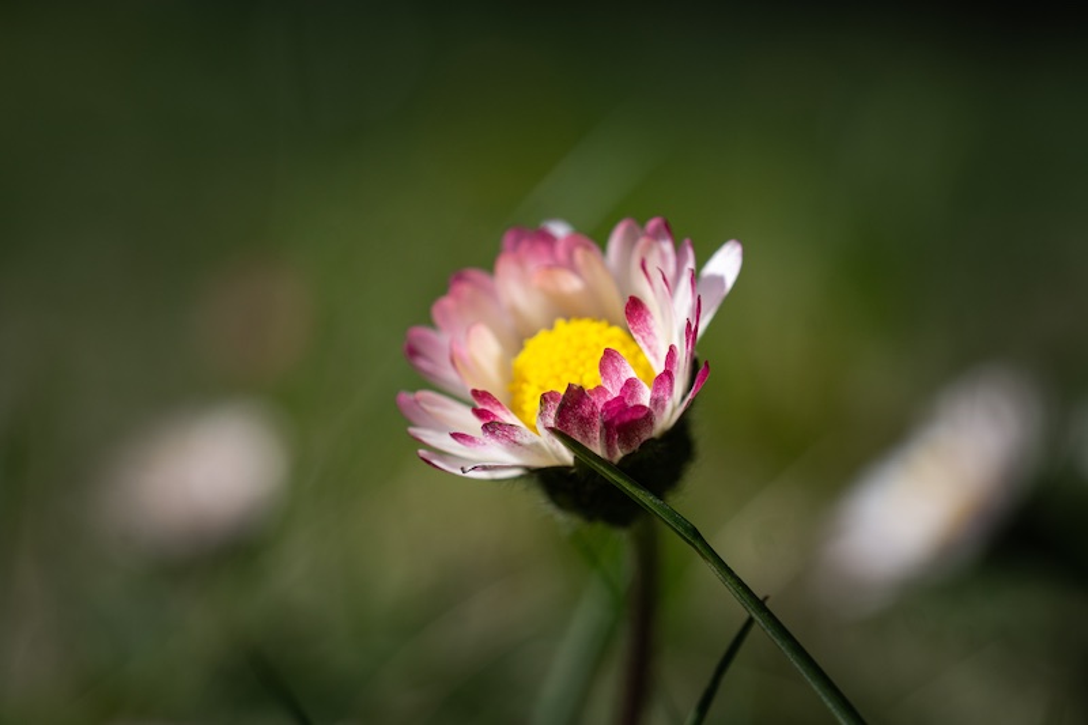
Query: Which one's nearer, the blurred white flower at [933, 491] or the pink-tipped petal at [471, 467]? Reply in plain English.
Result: Should be the pink-tipped petal.
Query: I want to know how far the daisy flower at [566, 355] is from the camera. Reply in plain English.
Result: 9.2 centimeters.
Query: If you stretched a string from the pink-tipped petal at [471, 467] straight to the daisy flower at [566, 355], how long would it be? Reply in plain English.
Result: The distance is about 1.0 centimeters.
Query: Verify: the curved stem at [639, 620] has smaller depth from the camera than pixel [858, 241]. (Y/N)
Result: Y
